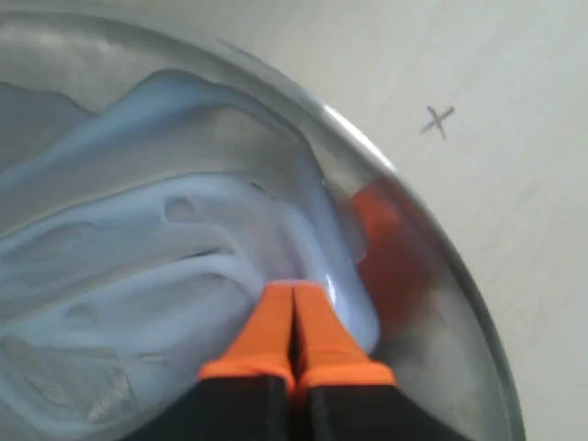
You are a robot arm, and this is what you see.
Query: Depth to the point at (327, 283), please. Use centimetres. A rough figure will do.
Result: 12cm
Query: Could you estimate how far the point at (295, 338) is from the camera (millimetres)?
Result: 102mm
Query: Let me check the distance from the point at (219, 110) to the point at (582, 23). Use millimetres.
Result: 88mm
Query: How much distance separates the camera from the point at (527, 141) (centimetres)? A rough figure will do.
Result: 11cm
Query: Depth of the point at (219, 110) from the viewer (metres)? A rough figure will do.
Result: 0.12m
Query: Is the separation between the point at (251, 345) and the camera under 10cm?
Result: Yes
